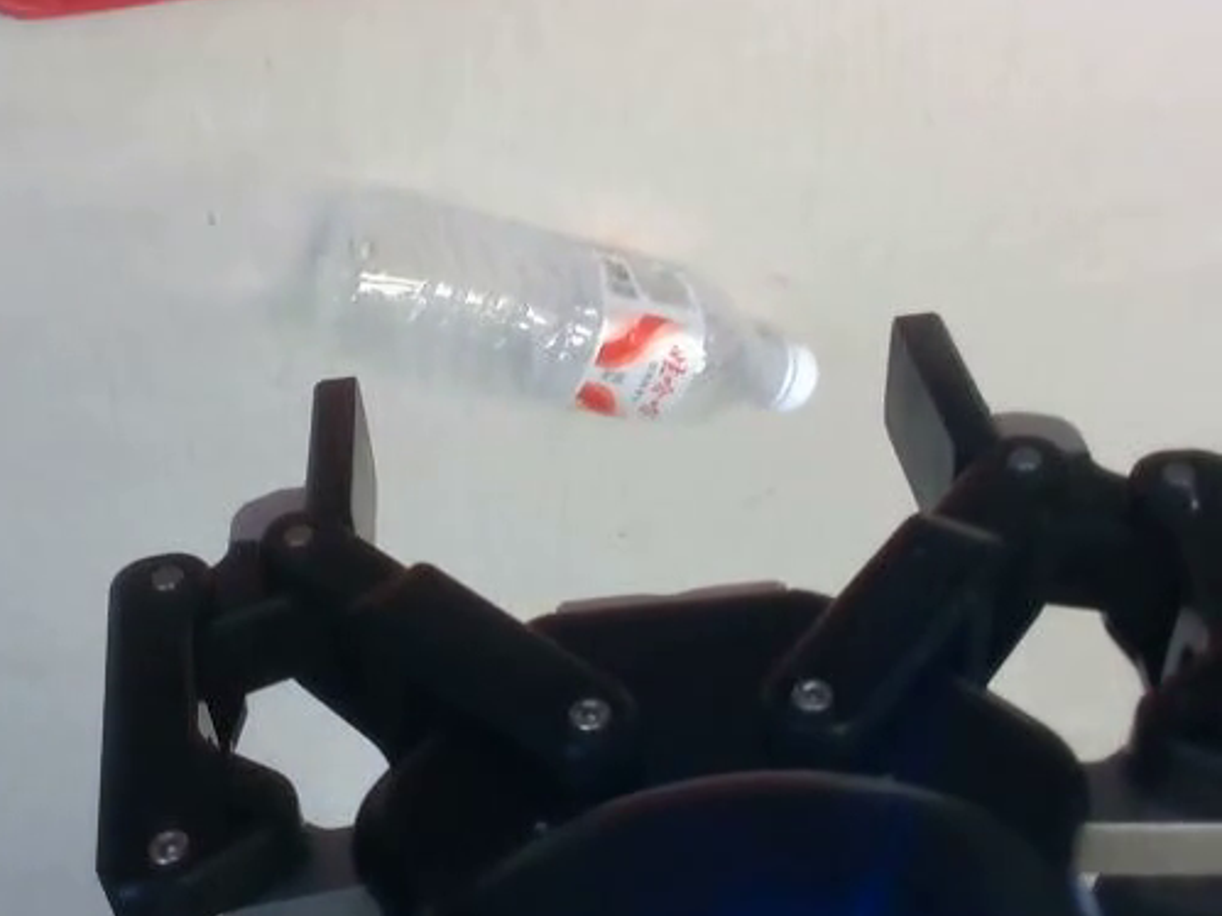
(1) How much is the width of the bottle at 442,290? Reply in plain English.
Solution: Close to 2.7 inches.
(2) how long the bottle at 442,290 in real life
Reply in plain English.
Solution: I'd guess 9.0 inches.
